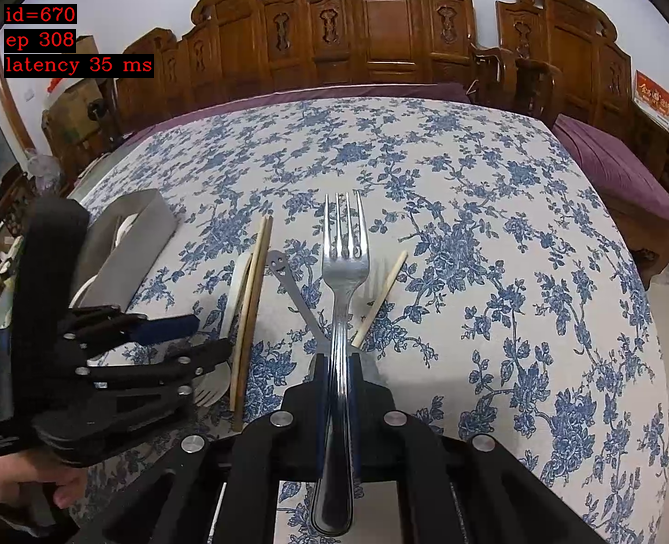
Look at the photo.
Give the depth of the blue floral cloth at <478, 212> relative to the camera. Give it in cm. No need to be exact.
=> 26
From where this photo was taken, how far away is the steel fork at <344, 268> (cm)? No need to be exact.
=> 16
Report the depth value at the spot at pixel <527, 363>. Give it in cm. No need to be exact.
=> 16
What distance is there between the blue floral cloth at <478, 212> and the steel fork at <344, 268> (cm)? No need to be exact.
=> 18
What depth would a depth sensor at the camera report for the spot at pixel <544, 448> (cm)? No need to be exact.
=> 12
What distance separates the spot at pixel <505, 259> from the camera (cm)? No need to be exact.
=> 22
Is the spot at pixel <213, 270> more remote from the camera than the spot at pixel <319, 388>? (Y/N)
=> Y
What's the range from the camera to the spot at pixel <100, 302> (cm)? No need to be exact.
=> 21
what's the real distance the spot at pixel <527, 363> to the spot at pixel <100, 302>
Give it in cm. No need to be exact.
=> 37
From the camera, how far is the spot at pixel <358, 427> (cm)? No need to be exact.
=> 8
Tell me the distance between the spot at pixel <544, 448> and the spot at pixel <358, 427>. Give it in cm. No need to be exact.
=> 15
